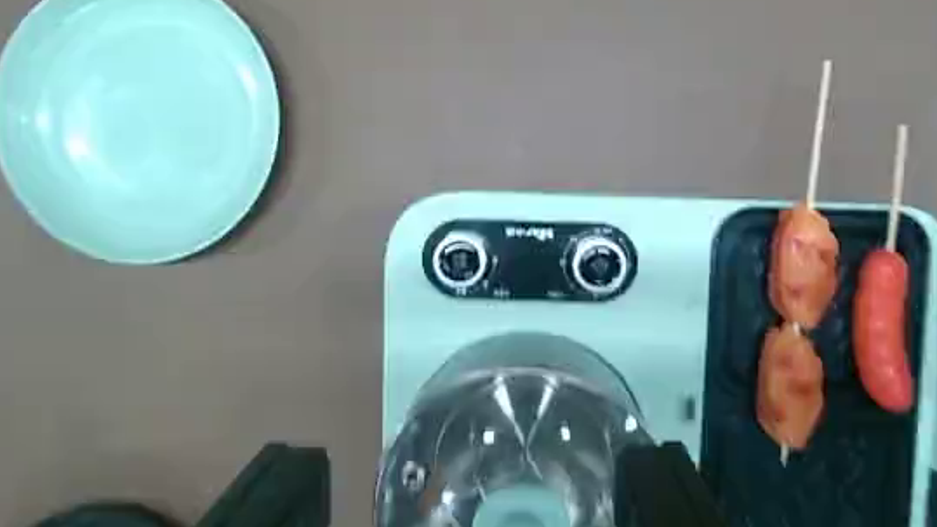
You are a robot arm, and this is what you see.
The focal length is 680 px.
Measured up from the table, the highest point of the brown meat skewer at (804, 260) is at 7 cm.
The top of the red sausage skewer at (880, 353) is 7 cm above the table.
